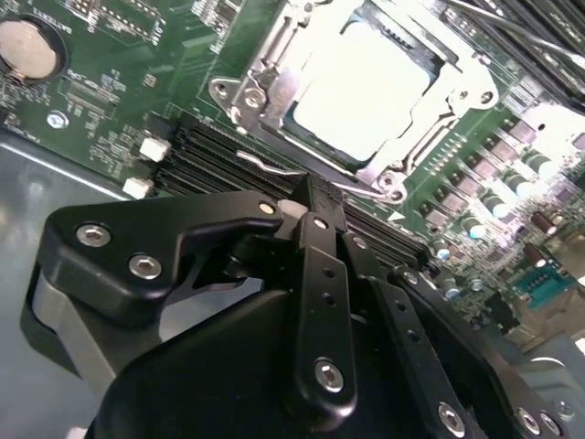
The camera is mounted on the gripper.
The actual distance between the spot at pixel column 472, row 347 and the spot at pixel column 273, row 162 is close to four inches.
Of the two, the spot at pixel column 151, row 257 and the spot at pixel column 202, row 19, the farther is the spot at pixel column 202, row 19.
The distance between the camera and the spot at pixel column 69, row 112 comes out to six inches.
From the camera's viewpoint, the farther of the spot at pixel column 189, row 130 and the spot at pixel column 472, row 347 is the spot at pixel column 189, row 130.
